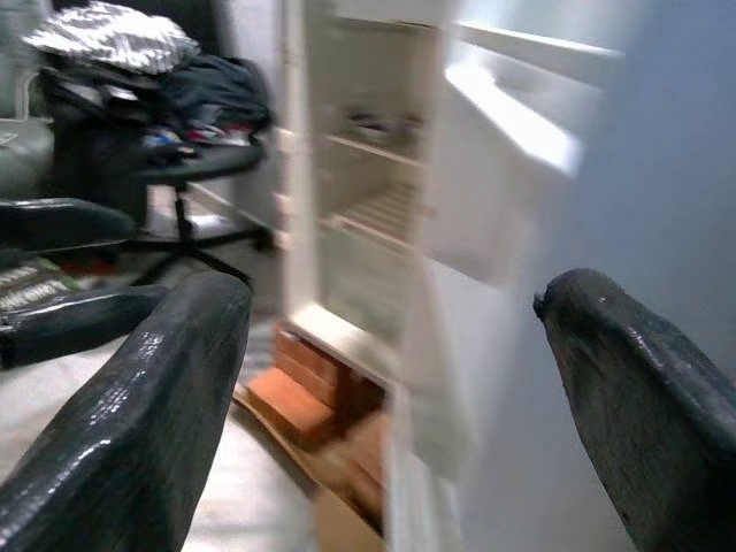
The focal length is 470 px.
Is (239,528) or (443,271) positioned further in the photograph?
(239,528)

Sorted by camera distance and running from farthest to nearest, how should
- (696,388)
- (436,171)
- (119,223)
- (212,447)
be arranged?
(436,171), (119,223), (212,447), (696,388)

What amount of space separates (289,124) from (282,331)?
0.479m

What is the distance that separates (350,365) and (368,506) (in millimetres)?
270

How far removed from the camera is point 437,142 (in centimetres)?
50.8

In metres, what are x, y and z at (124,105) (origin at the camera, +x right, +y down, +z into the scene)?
(-0.630, -0.428, 1.187)

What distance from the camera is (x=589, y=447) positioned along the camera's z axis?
0.278ft

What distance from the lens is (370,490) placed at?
0.860m

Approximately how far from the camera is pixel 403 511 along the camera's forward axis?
2.047 ft

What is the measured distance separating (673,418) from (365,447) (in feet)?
2.811

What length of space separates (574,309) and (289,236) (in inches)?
34.72

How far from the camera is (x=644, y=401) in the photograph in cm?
6.7

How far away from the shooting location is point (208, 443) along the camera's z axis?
0.255 feet

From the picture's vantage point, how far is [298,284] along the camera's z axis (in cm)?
101.4

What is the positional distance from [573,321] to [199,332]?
0.218 feet

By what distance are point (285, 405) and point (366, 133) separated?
62.4 cm

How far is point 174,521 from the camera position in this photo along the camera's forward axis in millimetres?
67

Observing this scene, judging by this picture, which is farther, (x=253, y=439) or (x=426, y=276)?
(x=253, y=439)

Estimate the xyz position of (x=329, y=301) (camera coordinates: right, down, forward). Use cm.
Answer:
(-8.7, 7.5, 106.9)

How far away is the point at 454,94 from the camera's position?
1.577ft

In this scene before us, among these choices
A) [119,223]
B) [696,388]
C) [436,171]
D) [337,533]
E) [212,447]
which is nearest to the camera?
[696,388]

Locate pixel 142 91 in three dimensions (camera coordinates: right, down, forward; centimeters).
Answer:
(-60.2, -47.7, 122.3)
